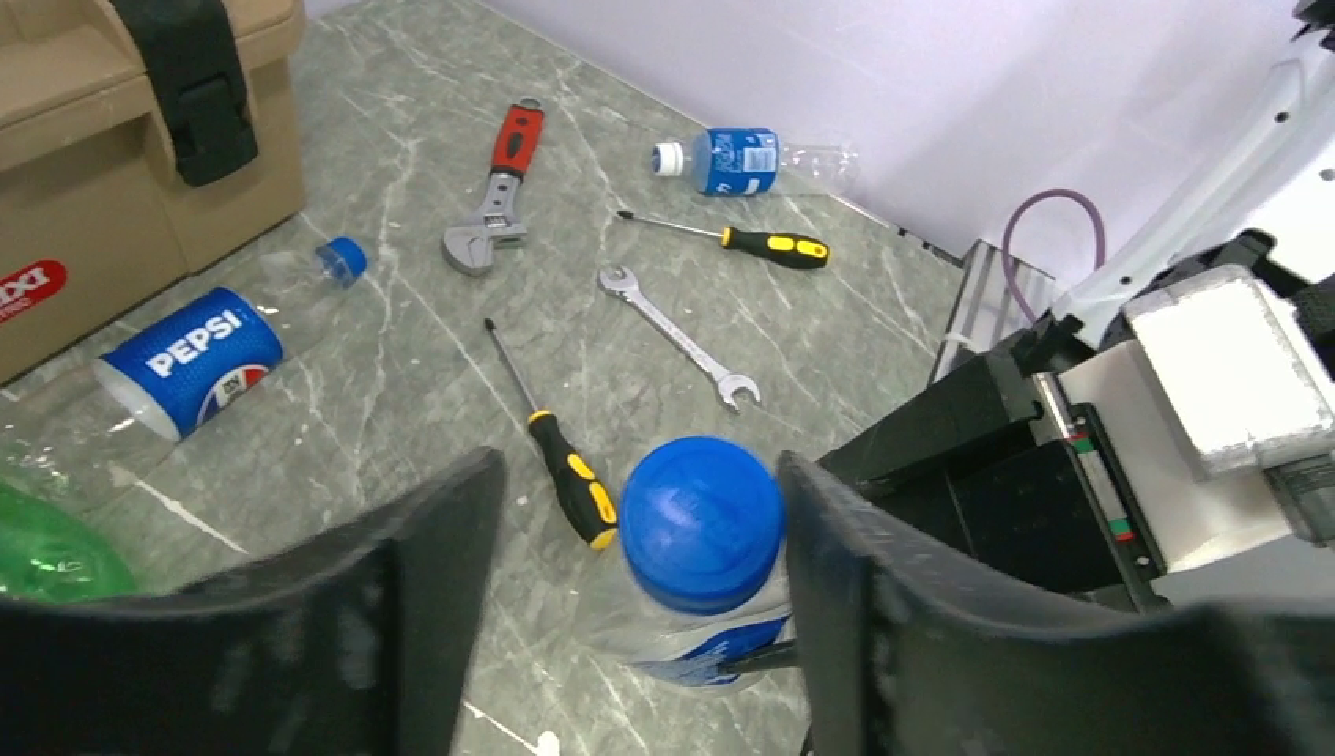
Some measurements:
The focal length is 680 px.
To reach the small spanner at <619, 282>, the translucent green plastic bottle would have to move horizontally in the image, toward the right.
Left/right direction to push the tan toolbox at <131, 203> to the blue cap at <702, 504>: right.
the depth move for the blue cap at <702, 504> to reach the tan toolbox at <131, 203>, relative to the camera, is farther
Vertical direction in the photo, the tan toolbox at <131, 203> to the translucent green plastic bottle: down.
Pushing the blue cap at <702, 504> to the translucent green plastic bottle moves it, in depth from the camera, farther
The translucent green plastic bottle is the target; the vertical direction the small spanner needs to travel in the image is down.
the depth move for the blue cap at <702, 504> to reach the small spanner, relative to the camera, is farther
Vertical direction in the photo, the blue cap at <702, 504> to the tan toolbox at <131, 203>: up.
